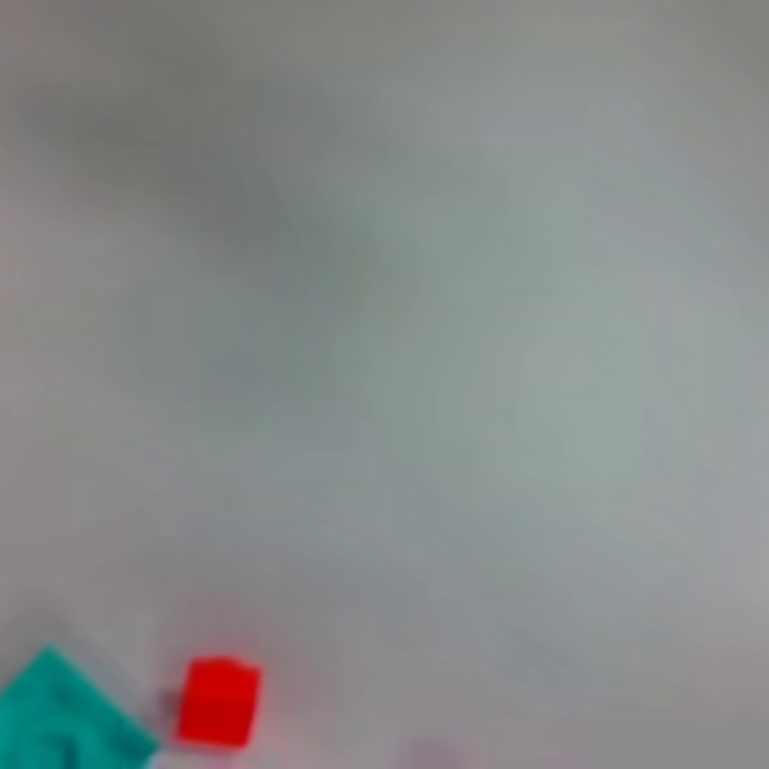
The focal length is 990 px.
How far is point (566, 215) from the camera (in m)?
0.285
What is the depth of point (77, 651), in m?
0.218
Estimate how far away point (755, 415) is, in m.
0.274
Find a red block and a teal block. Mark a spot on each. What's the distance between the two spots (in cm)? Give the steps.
Red block: pixel (220, 701), depth ≈ 20.8 cm
Teal block: pixel (47, 724), depth ≈ 20.5 cm
Gap across the image ≈ 3.5 cm
Depth gap = 20.8 - 20.5 = 0.3 cm
Distance = sqrt(gap across the image^2 + depth gap^2) = sqrt(3.5^2 + 0.3^2) = 3.5 cm
